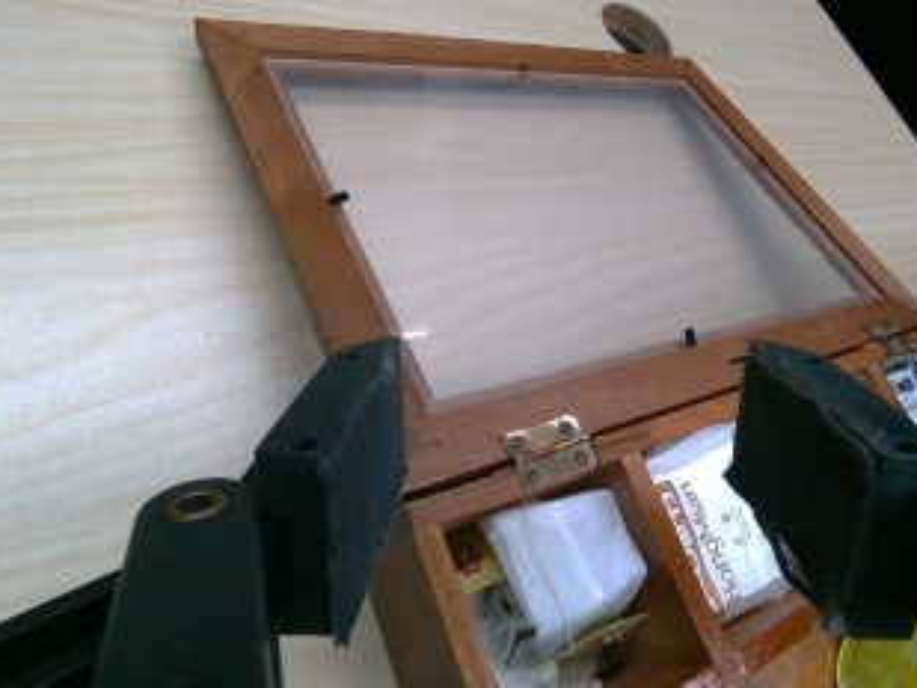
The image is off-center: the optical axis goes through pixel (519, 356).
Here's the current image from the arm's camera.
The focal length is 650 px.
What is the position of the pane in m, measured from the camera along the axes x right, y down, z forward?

(0.025, -0.056, 0.285)

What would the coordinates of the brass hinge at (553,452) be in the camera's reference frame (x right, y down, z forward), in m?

(0.009, 0.025, 0.168)

